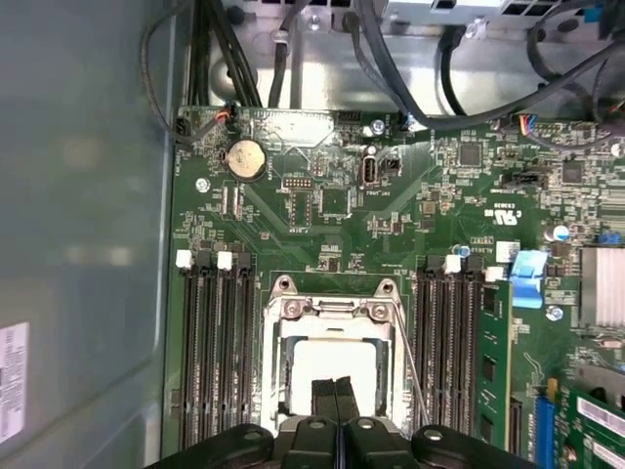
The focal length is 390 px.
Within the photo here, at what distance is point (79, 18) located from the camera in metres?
0.127

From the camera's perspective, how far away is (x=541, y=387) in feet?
0.686

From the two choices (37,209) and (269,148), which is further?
(269,148)

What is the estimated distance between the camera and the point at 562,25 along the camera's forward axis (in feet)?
0.745

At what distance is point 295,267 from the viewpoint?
0.687 ft

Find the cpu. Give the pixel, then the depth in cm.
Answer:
(337, 357), 20.0 cm

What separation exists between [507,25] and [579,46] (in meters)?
0.046

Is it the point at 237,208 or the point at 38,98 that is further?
the point at 237,208

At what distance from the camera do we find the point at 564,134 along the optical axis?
0.215 m

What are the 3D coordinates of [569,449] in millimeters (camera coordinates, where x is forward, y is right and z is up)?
(185, 125, -102)

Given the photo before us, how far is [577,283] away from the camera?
212 mm

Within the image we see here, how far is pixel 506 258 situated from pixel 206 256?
0.160 m

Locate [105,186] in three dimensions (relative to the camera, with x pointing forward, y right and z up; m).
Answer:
(0.147, -0.078, 0.020)

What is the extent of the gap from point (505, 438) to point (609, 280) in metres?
0.101

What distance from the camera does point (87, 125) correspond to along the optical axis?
0.437 ft

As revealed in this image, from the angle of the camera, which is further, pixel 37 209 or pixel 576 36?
pixel 576 36

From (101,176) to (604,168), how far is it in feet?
0.831

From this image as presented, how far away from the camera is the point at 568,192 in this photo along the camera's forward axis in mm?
213
